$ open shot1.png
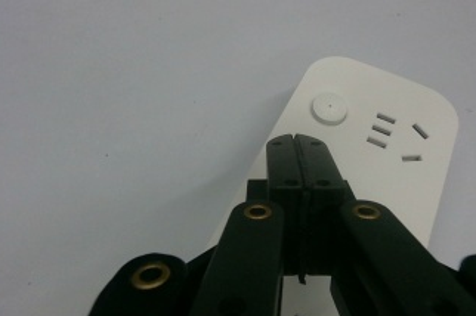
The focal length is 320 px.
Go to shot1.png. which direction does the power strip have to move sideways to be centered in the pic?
left
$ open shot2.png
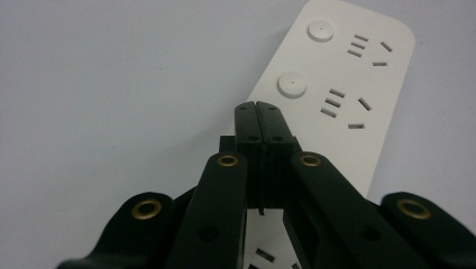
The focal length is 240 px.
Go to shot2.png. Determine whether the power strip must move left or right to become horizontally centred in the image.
left
